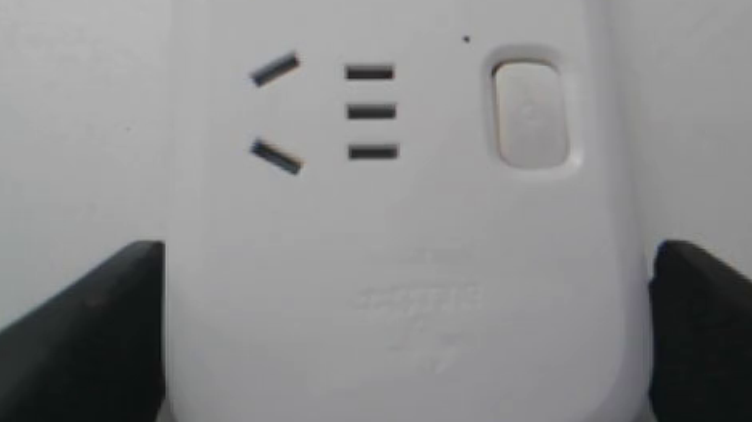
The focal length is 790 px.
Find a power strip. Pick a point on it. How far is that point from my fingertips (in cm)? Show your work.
Where the fingertips would meet: at (417, 330), depth ≈ 12.0 cm
Power strip: at (407, 271), depth ≈ 11.4 cm
Forward = object depth − fingertip depth = 11.4 − 12.0 = -0.6 cm
Right of the fingertips ≈ -0.2 cm
Down from the fingertips ≈ -1.0 cm
Distance = √(forward² + right² + down²) = √((-0.6)² + (-0.2)² + (-1.0)²) = 1.2 cm
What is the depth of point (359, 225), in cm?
11.5
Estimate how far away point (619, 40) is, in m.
0.162
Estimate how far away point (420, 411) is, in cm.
10.8
